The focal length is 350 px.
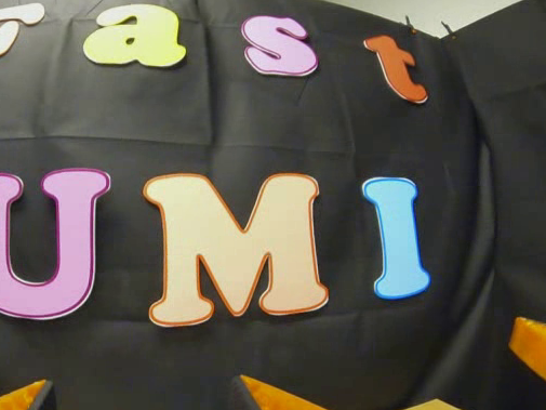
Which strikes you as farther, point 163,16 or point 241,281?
point 163,16

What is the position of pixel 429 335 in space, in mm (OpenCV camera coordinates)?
(408, 326, 724)

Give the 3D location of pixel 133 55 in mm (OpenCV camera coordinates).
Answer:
(-293, -409, 699)

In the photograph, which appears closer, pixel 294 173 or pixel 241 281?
pixel 241 281

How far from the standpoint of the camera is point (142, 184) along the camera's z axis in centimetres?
58.0

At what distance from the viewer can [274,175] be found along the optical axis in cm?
67.2

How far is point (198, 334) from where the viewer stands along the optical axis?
1.818ft

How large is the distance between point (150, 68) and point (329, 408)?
36.17 inches

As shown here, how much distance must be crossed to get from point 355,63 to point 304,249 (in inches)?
23.71

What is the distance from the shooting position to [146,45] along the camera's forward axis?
2.363ft

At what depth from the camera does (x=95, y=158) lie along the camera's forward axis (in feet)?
1.86

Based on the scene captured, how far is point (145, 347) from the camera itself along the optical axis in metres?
0.52

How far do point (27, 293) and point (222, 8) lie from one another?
3.159ft

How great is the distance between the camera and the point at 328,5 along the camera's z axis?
0.99m

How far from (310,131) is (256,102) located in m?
0.14

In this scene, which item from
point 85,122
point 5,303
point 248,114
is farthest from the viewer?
point 248,114

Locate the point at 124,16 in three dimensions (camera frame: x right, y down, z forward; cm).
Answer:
(-33.5, -58.7, 74.1)

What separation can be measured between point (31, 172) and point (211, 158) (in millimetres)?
344

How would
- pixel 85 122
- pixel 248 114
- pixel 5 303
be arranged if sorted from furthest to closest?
pixel 248 114, pixel 85 122, pixel 5 303

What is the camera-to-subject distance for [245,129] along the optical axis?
702 millimetres

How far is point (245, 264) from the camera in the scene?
603 mm

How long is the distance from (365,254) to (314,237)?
0.422 ft

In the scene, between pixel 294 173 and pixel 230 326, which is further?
pixel 294 173
